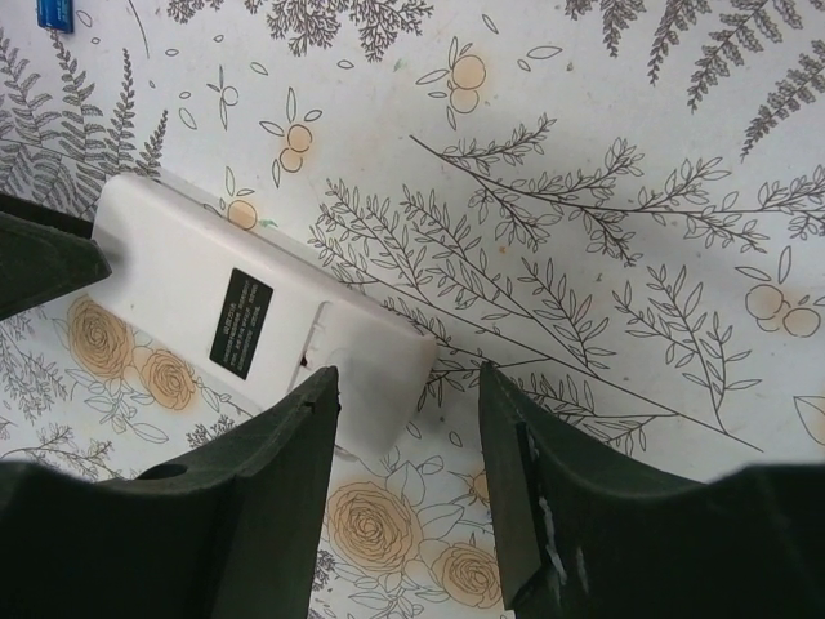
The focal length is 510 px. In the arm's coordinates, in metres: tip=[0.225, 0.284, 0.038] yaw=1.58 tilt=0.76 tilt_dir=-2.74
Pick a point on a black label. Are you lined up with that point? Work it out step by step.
Black label: at (241, 321)
Where the gripper would land if it went straight down: (419, 371)
Gap right in the image ≈ -0.063 m
Gap up in the image ≈ 0.013 m
Image right, in the arm's axes = (cos(yaw), sin(yaw)) = (cos(1.58), sin(1.58)) = (-0.009, 1.000)
Image up, in the arm's axes = (-sin(yaw), cos(yaw)) = (-1.000, -0.009)
Move = gap right * image right + gap up * image up = -0.063 * (-0.009, 1.000) + 0.013 * (-1.000, -0.009) = (-0.012, -0.063) m
Target = tip + move = (0.225, 0.284) + (-0.012, -0.063) = (0.213, 0.221) m
Distance to move = sqrt((-0.012)^2 + (-0.063)^2) = 0.064 m
Lined up (within 0.02 m)? 0.064 >= 0.02, so no
